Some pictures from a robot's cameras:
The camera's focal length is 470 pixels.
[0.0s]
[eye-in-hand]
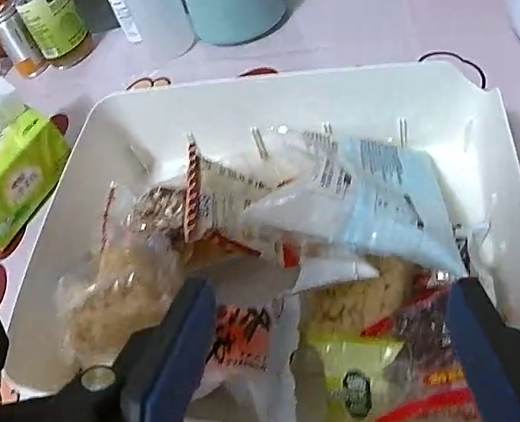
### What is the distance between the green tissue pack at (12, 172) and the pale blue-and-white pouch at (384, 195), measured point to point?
13.6 inches.

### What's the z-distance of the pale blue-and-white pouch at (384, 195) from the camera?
10.3 inches.

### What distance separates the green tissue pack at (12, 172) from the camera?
16.1 inches.

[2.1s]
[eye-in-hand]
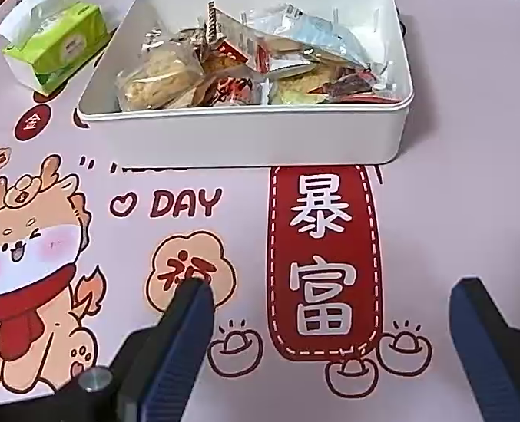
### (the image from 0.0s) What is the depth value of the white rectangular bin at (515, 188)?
9.5 inches.

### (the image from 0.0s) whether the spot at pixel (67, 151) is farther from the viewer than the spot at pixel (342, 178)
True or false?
True.

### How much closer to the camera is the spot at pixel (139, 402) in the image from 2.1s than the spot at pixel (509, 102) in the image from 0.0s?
11.5 inches.

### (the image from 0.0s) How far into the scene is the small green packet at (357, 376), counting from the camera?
9.7 inches.

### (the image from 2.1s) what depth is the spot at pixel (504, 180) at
16.2 inches.

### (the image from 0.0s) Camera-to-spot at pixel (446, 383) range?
8.1 inches.

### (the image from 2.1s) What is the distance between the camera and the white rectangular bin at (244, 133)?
16.4 inches.

